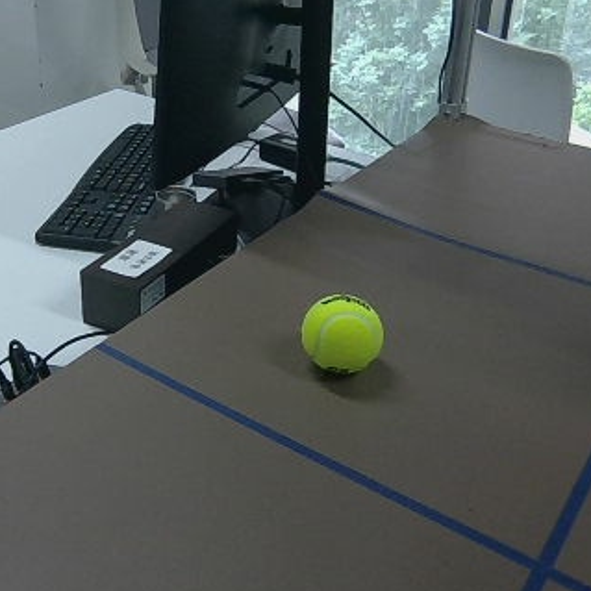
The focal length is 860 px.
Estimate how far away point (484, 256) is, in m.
0.933
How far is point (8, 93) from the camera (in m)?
2.359
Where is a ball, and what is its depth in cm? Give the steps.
Location: (339, 326)
Endpoints: (302, 334), (382, 334)
Size in pixels = 382 - 302 = 80 px
True size ≈ 6.7 cm
Distance = focal length × true size / size in pixels = 860 × 6.7 / 80 = 72.0 cm
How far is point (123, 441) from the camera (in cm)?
66.1
